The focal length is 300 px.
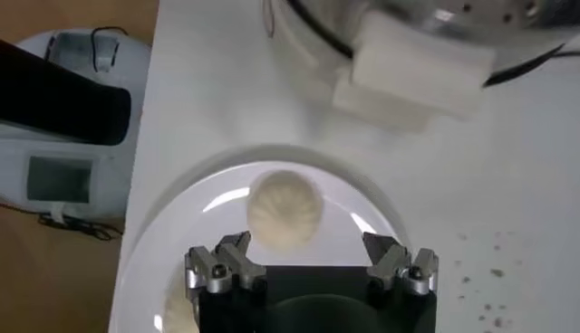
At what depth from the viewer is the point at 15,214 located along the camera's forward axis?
1050mm

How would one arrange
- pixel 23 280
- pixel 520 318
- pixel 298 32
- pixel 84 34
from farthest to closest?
1. pixel 23 280
2. pixel 84 34
3. pixel 520 318
4. pixel 298 32

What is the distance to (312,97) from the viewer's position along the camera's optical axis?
1.236ft

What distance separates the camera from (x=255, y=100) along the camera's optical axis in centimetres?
37.1

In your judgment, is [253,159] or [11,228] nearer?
[253,159]

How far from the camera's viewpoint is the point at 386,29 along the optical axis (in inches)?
6.99

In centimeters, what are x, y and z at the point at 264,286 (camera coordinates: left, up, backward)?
(1.5, -5.9, -15.2)

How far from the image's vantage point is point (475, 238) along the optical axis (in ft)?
1.193

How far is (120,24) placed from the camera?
1167 mm

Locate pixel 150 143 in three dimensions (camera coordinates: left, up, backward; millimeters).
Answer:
(170, 32, -356)

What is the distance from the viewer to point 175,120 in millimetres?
362

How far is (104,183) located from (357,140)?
780mm

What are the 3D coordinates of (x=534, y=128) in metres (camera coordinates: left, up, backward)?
(-0.315, 0.054, -0.390)

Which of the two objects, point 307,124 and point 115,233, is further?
point 115,233

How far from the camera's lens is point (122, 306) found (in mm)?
308

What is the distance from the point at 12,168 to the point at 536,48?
3.722 feet

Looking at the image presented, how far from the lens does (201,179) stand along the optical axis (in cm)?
32.2

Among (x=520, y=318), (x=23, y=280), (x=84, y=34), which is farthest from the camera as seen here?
(x=23, y=280)

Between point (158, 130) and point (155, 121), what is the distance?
0.47 inches

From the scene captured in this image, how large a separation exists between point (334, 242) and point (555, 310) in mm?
279

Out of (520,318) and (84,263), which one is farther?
(84,263)

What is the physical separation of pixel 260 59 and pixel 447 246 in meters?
0.326

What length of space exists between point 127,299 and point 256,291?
0.770ft
